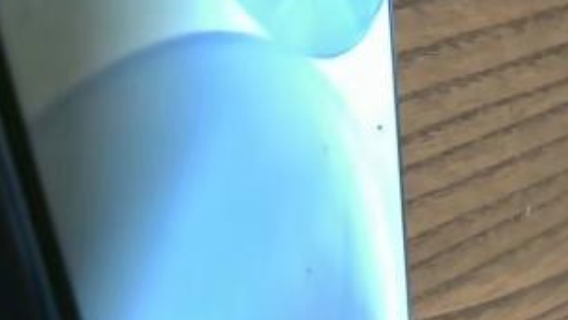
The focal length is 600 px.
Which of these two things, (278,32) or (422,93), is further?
(422,93)

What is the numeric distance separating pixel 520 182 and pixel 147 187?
95mm

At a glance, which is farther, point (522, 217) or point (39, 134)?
point (522, 217)

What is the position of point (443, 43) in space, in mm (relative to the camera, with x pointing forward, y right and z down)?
(114, 30, -22)

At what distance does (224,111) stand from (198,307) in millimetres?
26

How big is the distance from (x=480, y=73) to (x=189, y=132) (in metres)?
0.070

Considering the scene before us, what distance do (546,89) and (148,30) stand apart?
3.90 inches

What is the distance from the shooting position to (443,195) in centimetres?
12.1

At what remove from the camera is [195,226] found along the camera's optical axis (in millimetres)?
77

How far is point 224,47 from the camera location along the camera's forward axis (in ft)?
0.254

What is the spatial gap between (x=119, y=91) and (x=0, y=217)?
0.019 metres

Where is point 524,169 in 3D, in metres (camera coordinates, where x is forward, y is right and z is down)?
(0.136, 0.055, 0.002)

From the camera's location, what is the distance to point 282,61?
8.3 cm

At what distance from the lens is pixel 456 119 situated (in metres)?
0.119

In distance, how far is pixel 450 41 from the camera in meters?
0.115

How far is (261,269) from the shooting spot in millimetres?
84

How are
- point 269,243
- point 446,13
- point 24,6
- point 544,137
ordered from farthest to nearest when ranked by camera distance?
point 544,137 → point 446,13 → point 269,243 → point 24,6

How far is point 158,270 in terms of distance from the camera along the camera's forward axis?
7.4cm

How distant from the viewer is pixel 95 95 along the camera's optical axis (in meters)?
0.068

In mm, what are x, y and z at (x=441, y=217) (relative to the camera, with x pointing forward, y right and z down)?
(122, 32, 12)

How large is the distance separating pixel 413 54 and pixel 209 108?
4.8 cm

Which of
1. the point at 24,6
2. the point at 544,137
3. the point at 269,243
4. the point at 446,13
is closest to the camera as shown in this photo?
the point at 24,6
